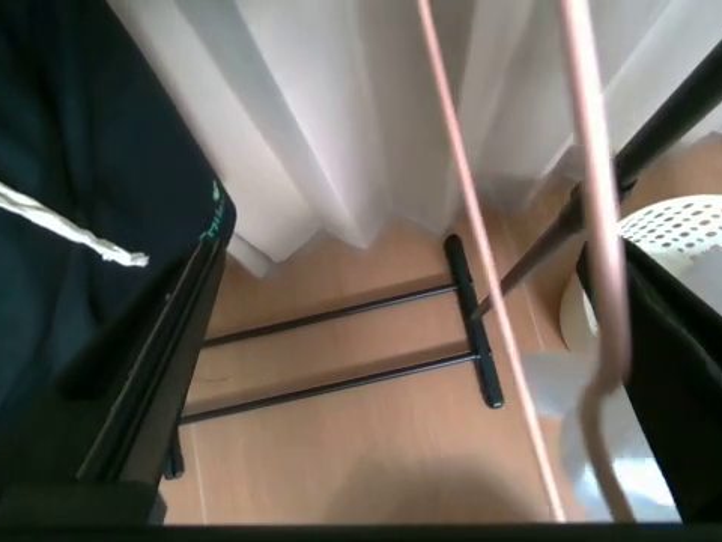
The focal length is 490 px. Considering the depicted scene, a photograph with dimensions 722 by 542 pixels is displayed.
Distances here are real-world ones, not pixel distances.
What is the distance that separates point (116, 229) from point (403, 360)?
83.7 centimetres

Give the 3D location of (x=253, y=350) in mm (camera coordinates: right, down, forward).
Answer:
(-257, 187, 1189)

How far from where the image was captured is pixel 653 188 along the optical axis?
3.916ft

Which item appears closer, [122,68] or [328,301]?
[122,68]

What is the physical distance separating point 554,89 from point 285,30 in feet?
1.494

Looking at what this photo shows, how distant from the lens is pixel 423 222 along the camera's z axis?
1160 millimetres

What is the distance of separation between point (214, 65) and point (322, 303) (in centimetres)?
71.3

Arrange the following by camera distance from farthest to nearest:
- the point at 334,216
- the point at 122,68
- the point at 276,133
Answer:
the point at 334,216
the point at 276,133
the point at 122,68

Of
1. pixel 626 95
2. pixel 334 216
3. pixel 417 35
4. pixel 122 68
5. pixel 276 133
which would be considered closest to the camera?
pixel 122 68

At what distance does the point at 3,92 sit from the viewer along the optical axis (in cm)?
26.6

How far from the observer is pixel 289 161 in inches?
30.68

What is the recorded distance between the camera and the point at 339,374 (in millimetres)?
1156

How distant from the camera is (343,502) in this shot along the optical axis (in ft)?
3.572

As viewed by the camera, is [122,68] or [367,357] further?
[367,357]

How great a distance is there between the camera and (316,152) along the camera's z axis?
2.242ft

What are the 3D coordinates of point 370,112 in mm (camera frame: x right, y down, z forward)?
(15, -242, 751)

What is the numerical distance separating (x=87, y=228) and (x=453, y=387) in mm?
916

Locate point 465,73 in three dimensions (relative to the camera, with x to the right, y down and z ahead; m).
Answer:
(0.126, -0.240, 0.595)

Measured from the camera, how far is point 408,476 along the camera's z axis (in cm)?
108.9

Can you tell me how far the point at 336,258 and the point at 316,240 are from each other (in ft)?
0.216

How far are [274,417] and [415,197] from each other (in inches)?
23.41

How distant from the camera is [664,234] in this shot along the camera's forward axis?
100.3 cm
